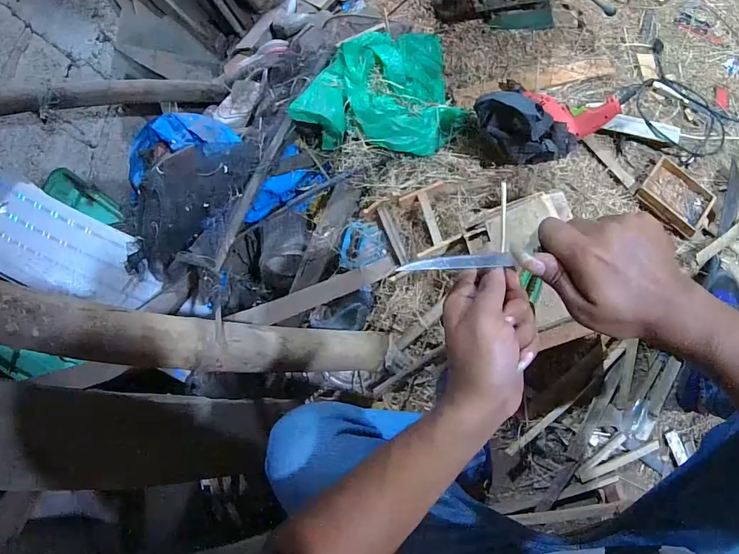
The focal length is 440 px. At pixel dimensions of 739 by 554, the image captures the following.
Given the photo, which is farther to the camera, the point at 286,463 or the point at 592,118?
the point at 592,118

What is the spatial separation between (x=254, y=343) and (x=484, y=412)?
47.0 cm

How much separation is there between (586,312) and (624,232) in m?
0.066

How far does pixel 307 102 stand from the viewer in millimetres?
851

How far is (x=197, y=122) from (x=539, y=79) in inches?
33.85

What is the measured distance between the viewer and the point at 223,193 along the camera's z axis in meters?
0.856

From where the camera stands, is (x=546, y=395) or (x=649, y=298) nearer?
(x=649, y=298)

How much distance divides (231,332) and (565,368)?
58.8 cm

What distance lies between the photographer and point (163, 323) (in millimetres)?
595

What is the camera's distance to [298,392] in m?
0.978

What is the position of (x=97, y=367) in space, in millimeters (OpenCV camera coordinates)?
(-510, 177, 683)

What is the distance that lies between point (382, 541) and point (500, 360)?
0.185m

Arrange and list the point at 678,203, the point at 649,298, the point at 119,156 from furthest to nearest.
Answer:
the point at 119,156 > the point at 678,203 > the point at 649,298

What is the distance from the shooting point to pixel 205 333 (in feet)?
2.070

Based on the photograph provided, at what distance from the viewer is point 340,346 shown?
815 millimetres

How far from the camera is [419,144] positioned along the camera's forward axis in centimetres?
88.2

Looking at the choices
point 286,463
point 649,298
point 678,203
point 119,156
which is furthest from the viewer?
point 119,156

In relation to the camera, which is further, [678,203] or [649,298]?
[678,203]

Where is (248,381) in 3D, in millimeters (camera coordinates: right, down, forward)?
(-275, 234, 934)

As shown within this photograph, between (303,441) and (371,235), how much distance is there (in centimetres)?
57.6

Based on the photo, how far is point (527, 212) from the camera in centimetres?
66.0

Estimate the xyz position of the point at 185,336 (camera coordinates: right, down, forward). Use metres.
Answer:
(-0.271, 0.091, 0.594)

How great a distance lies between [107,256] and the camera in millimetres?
869
